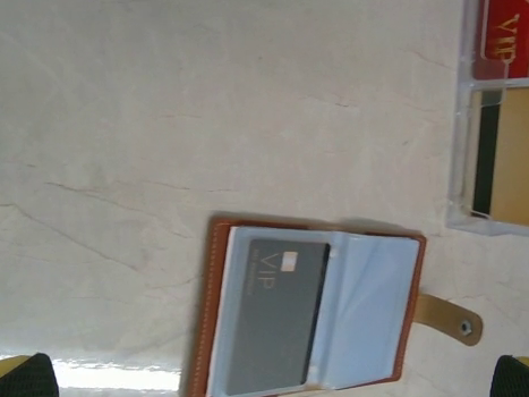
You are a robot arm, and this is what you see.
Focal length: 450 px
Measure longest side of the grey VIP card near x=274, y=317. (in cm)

It's 8.6 cm long.

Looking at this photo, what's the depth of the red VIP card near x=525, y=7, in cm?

The red VIP card near x=525, y=7 sits about 27.1 cm away.

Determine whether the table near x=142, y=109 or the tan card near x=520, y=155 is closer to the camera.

That would be the table.

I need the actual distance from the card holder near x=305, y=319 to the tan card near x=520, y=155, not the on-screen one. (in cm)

17.4 cm or so.

